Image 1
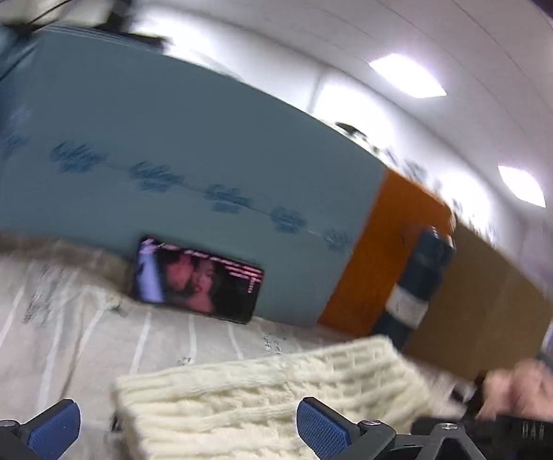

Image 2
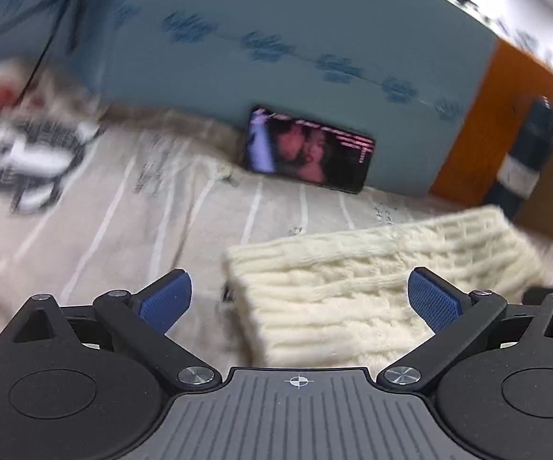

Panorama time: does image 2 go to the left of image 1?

yes

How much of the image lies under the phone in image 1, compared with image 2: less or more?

less

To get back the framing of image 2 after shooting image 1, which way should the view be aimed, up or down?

down

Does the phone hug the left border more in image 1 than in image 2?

yes

